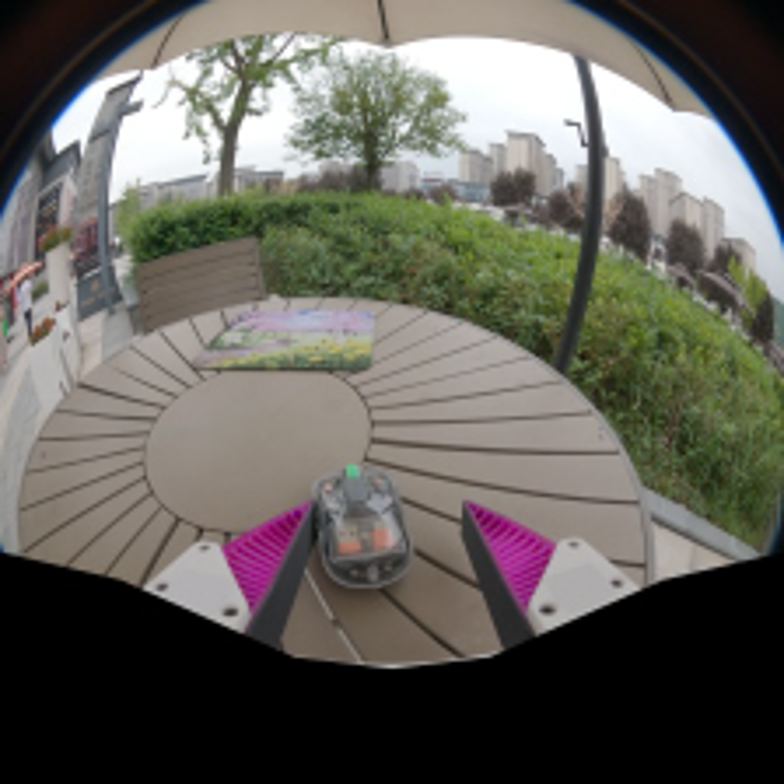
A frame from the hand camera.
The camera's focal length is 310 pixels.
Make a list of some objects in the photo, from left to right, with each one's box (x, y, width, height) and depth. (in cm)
- brown wooden chair: [136, 238, 130, 94]; 93.7 cm
- colorful floral placemat: [192, 312, 182, 59]; 44.4 cm
- black metal pole: [553, 56, 53, 318]; 55.7 cm

